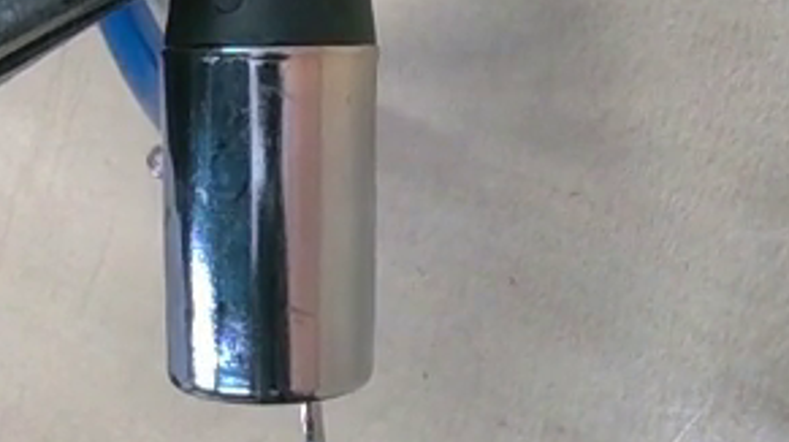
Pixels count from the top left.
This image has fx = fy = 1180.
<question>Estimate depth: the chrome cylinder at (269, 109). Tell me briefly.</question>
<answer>Seen from the camera, the chrome cylinder at (269, 109) lies at a depth of 12.4 cm.</answer>
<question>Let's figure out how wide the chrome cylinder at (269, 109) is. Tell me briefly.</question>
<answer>For the chrome cylinder at (269, 109), the width is 2.3 cm.</answer>
